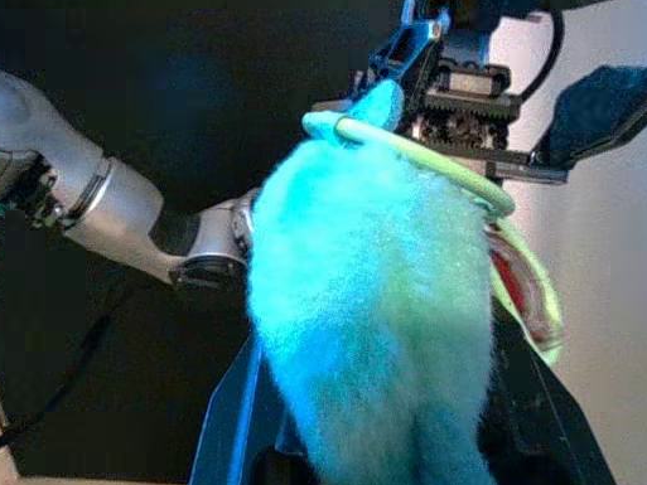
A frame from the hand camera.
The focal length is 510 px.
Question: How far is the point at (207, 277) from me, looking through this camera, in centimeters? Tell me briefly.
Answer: The point at (207, 277) has a depth from the camera of 37.0 cm.

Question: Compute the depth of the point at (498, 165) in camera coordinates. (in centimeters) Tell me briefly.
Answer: The camera sees the point at (498, 165) at a depth of 20.4 cm.

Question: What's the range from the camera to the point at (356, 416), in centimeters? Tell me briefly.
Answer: The point at (356, 416) sits 6.3 cm from the camera.

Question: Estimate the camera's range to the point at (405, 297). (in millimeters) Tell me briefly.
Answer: The point at (405, 297) has a depth from the camera of 65 mm.

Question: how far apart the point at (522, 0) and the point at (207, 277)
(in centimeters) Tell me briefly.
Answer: Between the point at (522, 0) and the point at (207, 277), the distance is 26.4 cm.

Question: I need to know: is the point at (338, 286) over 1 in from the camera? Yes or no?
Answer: yes

